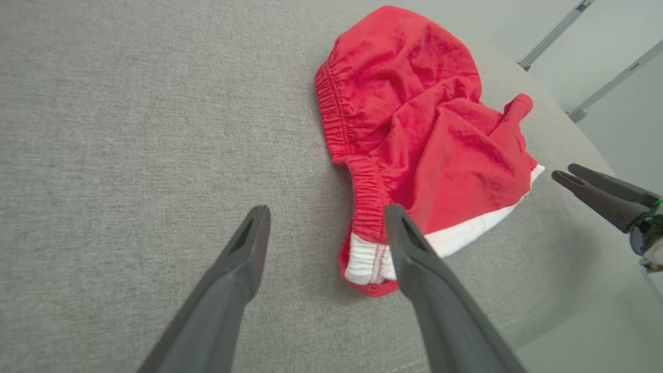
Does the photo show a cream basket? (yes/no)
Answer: No.
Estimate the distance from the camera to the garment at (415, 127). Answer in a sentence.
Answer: Measured from the camera, the garment at (415, 127) is 226 millimeters away.
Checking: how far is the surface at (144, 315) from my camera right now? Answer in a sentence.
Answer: The range from the camera to the surface at (144, 315) is 128 millimeters.
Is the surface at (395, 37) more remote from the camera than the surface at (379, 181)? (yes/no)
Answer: Yes.
